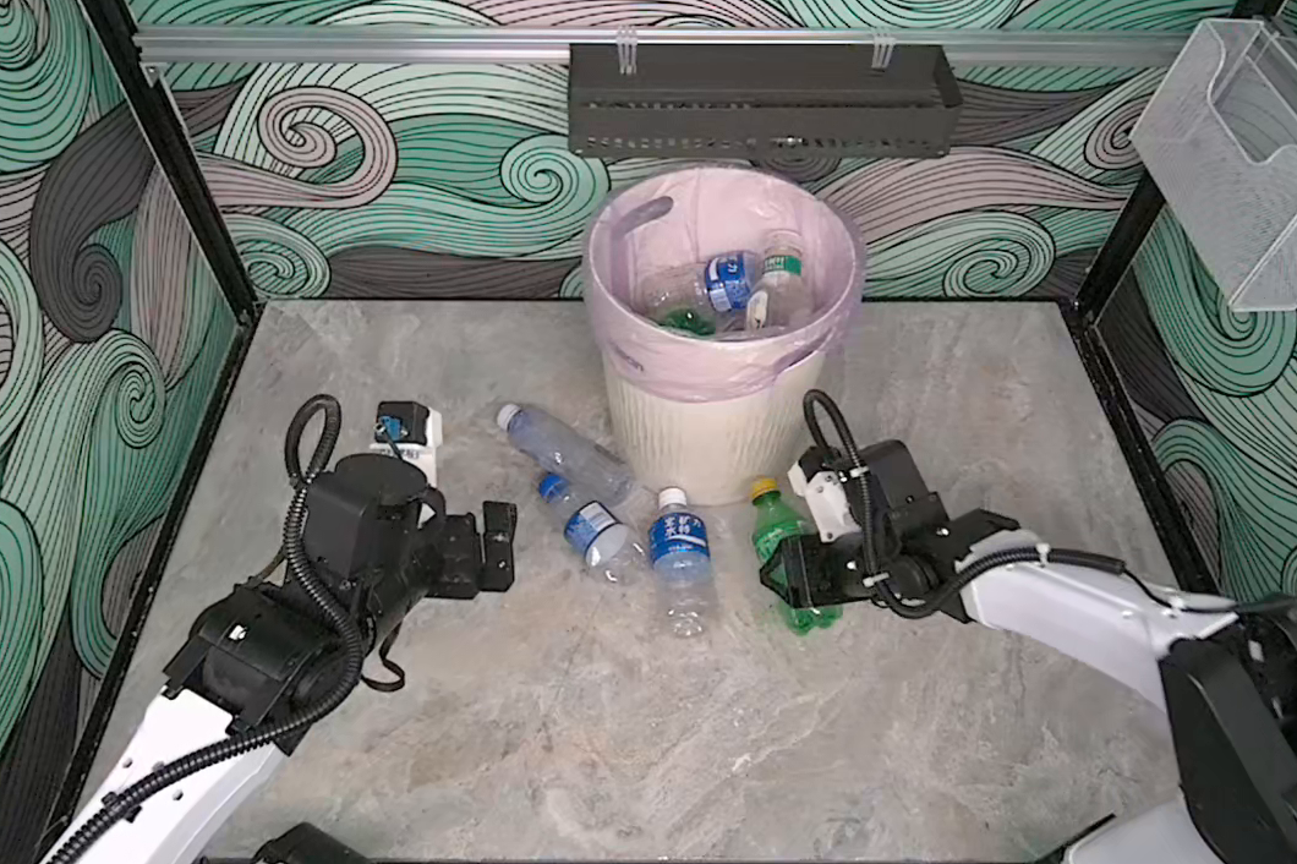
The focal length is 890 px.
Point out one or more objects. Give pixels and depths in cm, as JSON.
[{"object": "clear bottle white cap", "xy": [558, 448], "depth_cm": 102.5}]
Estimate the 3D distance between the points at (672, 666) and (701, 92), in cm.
60.4
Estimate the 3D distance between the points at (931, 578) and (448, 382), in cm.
68.3
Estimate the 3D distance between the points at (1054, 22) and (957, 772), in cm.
78.3
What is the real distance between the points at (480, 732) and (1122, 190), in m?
1.013
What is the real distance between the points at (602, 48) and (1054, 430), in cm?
70.8
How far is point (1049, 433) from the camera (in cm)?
109.7
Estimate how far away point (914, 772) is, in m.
0.839
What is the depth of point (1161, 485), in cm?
111.4
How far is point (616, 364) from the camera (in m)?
0.875
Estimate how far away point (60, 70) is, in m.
0.884
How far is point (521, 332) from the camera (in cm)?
120.6
